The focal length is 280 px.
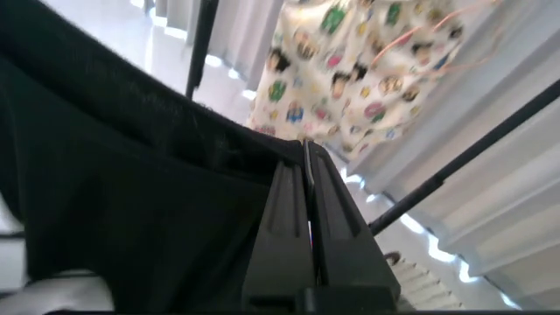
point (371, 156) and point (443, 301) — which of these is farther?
point (371, 156)

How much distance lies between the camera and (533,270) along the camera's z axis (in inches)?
46.71

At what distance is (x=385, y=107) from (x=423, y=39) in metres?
0.162

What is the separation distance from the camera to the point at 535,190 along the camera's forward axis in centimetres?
103.5

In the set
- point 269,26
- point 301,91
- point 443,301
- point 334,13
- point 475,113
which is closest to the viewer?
point 334,13

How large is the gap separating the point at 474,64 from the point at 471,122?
22.6 centimetres

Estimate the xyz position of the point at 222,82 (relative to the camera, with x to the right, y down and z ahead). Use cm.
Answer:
(-32.2, -43.2, 167.3)

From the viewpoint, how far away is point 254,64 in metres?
1.607

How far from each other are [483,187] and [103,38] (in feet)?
6.645

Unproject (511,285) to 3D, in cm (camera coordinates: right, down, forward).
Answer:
(107.9, 59.9, 128.5)

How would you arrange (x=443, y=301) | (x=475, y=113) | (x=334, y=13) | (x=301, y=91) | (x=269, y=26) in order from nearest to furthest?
(x=334, y=13) < (x=301, y=91) < (x=443, y=301) < (x=475, y=113) < (x=269, y=26)

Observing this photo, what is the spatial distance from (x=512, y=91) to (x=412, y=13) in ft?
2.332

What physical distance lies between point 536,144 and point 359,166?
702 mm

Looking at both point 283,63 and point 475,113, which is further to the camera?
point 475,113

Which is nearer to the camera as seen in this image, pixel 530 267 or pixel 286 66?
pixel 286 66

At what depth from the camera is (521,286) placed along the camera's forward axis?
125.4 centimetres

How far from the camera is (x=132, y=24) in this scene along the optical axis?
1724 millimetres

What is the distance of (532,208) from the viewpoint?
1.070 m

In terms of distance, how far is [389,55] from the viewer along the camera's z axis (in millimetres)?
576

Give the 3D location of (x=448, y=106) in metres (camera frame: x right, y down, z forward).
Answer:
(0.663, -0.193, 1.091)

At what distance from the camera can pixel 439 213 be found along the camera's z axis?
1.384m

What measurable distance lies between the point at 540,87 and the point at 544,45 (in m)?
0.132

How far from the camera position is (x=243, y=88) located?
1.695 meters
